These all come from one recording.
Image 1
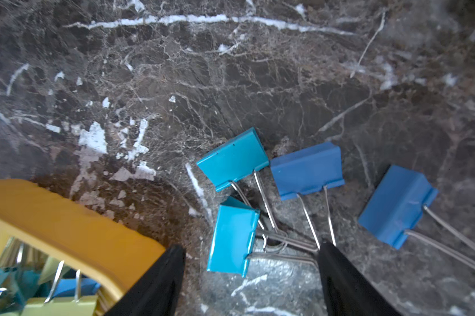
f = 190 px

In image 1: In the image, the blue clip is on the right.
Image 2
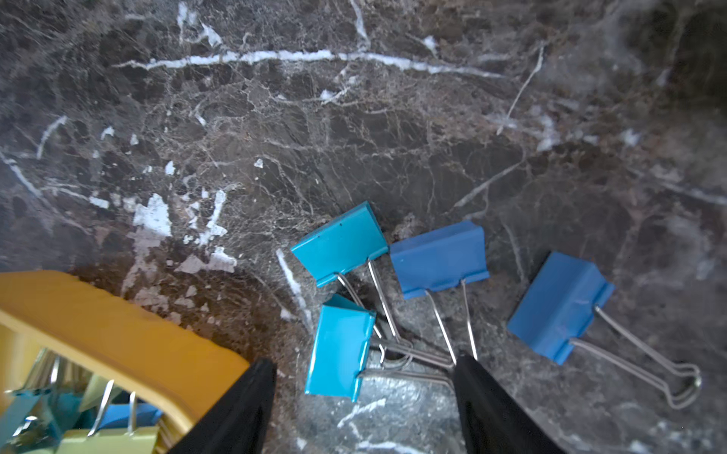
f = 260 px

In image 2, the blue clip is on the right.
